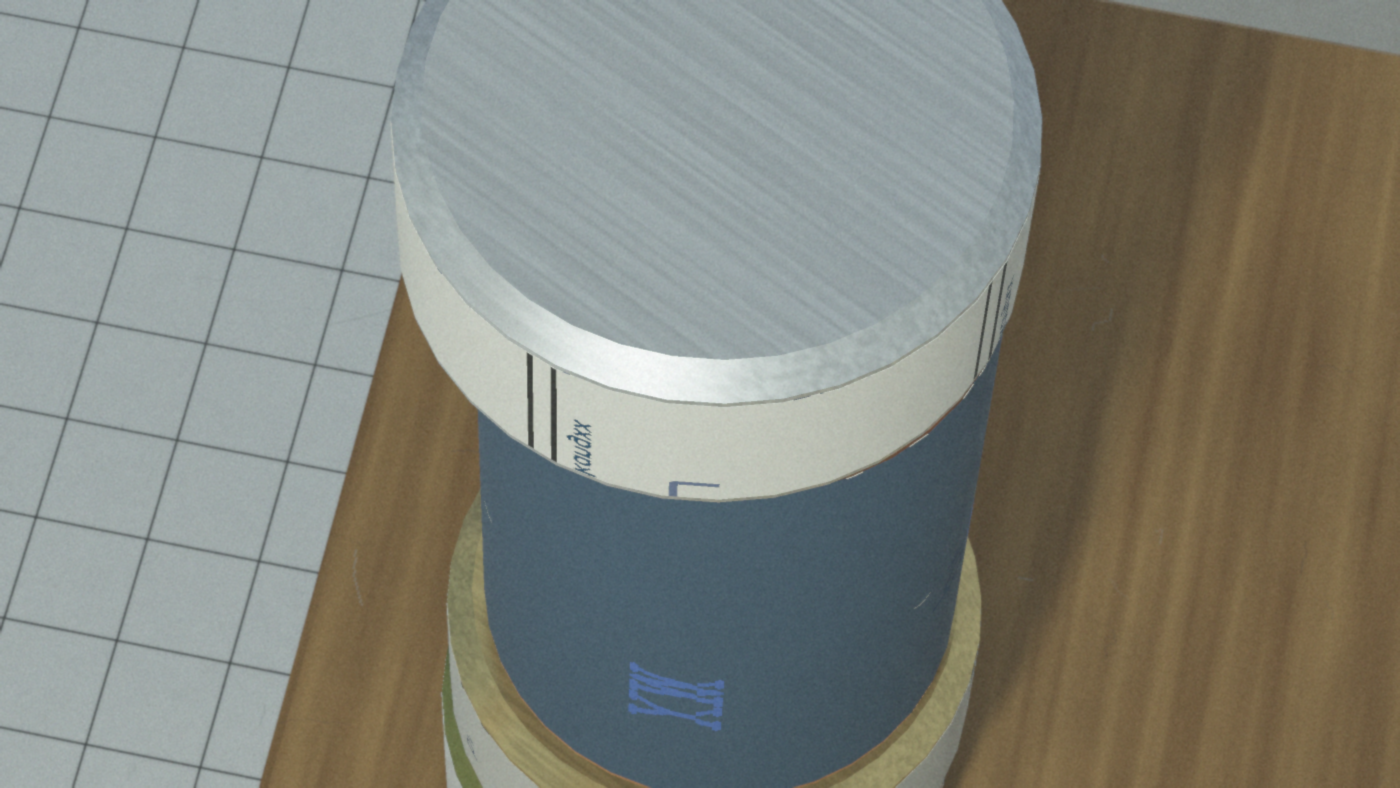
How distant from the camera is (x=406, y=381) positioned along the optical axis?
2.643 feet

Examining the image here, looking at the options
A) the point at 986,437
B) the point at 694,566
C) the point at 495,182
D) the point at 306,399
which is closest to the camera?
the point at 495,182

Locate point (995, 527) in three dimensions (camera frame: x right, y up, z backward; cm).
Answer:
(5.2, -2.4, -79.4)

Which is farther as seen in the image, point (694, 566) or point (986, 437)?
point (986, 437)

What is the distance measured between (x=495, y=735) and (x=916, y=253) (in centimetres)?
15.9

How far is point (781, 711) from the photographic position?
661 mm

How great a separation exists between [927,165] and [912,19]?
0.89 inches

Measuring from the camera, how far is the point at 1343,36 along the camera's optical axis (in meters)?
1.115

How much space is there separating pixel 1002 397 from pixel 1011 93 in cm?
22.8

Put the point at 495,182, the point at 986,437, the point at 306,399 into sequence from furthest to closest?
the point at 306,399 > the point at 986,437 > the point at 495,182

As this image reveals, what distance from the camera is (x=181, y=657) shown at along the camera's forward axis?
154.3cm

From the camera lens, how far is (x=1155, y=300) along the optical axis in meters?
0.818

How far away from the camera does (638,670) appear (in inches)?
25.68

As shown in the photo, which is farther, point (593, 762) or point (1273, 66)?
point (1273, 66)

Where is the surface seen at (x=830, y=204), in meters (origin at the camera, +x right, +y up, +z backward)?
(0.017, 0.024, -0.574)

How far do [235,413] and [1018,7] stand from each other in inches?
30.68

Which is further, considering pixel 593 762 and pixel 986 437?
pixel 986 437

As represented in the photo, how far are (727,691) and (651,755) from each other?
2.8 cm

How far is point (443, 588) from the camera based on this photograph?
30.94 inches

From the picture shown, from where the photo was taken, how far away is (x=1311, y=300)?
81.9cm

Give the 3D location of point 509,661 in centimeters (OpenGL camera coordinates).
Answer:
(-2.9, -4.1, -69.0)

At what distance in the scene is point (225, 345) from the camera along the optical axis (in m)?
1.603

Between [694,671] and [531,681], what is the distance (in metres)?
0.044
